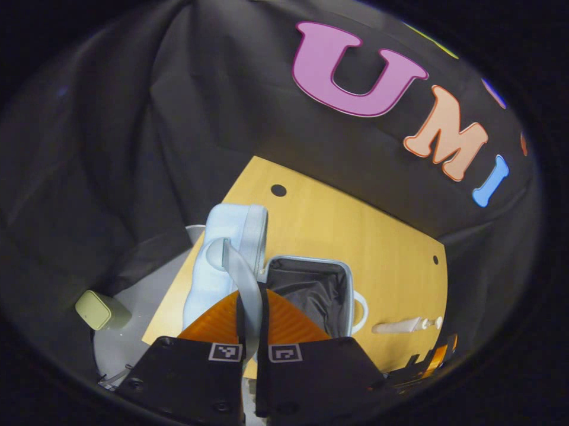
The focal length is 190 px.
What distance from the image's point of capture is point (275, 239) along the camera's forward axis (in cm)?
53.0

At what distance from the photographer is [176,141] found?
2.009 ft

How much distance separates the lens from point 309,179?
72.8 cm

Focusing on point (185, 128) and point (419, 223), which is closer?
point (185, 128)

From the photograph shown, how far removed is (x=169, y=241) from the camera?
990 mm

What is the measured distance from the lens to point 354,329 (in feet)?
1.329

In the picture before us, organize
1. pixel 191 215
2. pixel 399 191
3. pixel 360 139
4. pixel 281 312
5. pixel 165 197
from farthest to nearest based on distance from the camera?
pixel 191 215 > pixel 165 197 > pixel 399 191 > pixel 360 139 > pixel 281 312

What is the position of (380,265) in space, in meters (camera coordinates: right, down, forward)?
(0.345, 0.203, 0.584)

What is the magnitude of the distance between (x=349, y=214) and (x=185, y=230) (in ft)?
3.091

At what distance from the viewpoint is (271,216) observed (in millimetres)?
575

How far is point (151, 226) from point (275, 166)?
716 millimetres

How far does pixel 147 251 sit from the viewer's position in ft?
2.819

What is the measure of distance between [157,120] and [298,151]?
1.742ft

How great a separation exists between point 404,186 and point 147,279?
59.94 inches

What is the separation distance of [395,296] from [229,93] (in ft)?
3.026

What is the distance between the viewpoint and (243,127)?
0.568m

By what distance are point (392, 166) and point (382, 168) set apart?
0.126 feet

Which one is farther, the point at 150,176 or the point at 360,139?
the point at 150,176

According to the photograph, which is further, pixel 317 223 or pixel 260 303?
pixel 317 223

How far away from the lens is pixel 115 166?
1.521ft

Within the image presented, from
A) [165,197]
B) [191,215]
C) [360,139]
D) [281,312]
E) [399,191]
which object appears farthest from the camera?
[191,215]

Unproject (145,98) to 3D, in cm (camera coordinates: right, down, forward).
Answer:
(-44.4, -45.3, 39.4)

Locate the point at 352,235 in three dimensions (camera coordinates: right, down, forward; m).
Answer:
(0.239, 0.087, 0.624)
